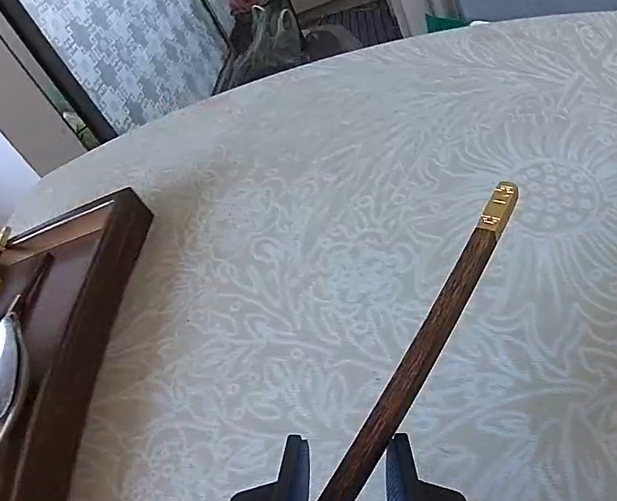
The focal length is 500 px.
Query: What's the 3D distance the surface at (326,135) to the surface at (541,6)? I need it in millimeters. Just the number.
Result: 656
Query: In this image, which is closer: the surface at (557,433) or the surface at (77,297)?
Result: surface at (557,433)
Query: From where this photo was taken, how far away is the surface at (593,288)? I need it in millimeters. Just the number.
Result: 166
